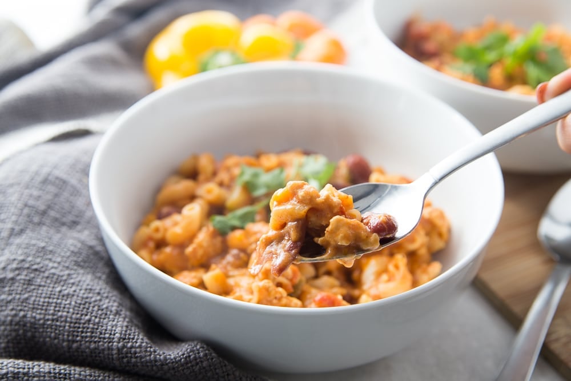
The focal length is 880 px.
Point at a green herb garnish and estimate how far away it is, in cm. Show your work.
Position in the image: (237, 217)
Opposite edges: (214, 227), (269, 201)
Apparent size = sqrt((269 - 214)^2 + (227 - 201)^2) = 61 px
Physical size: about 2.4 cm
Distance = focal length * physical size / apparent size = 880 * 2.4 / 61 = 34.6 cm
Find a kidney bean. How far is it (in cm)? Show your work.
Position in the image: (380, 224)
Opposite edges: (361, 216), (395, 230)
Apparent size = sqrt((395 - 361)^2 + (230 - 216)^2) = 37 px
Physical size: about 1.2 cm
Distance = focal length * physical size / apparent size = 880 * 1.2 / 37 = 28.5 cm
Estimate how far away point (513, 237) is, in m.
0.374
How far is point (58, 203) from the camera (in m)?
0.354
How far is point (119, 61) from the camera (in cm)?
46.4
